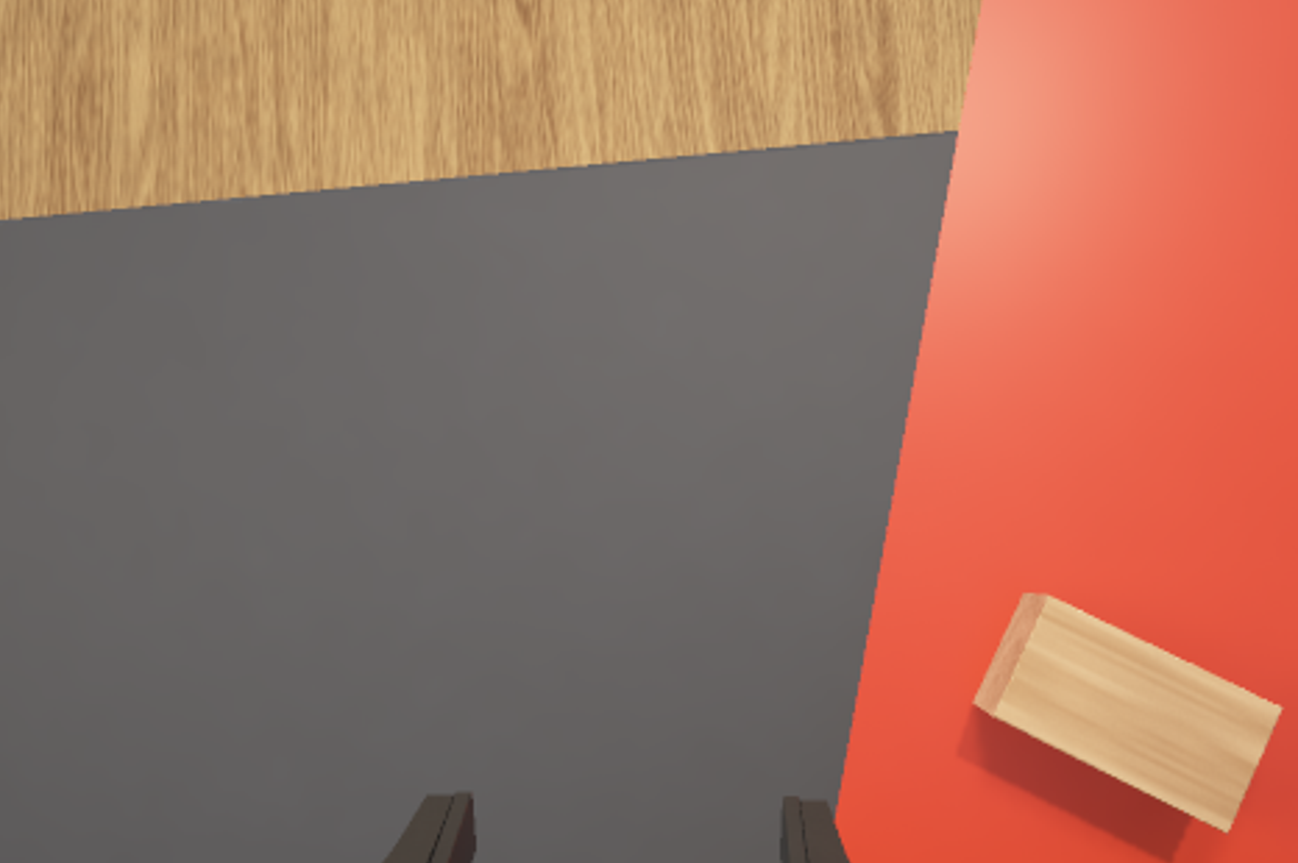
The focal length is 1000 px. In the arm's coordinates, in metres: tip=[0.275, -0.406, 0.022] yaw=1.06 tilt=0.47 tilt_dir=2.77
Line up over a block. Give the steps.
Block: pixel (1129, 708)
Where the gripper would land: (689, 713)
Offset right in the picture ≈ 0.099 m
Offset up in the picture ≈ 0.007 m
Picture right, in the arm's axes = (cos(yaw), sin(yaw)) = (cos(1.06), sin(1.06)) = (0.489, 0.872)
Picture up, in the arm's axes = (-sin(yaw), cos(yaw)) = (-0.872, 0.489)
Move = offset right · picture right + offset up · picture up = 0.099 · (0.489, 0.872) + 0.007 · (-0.872, 0.489) = (0.042, 0.090) m
New position = tip + move = (0.275, -0.406) + (0.042, 0.090) = (0.317, -0.316) m
Distance to move = √(0.042² + 0.090²) = 0.099 m
Lined up before the move (within 0.02 m)? 0.099 ≥ 0.02, so no
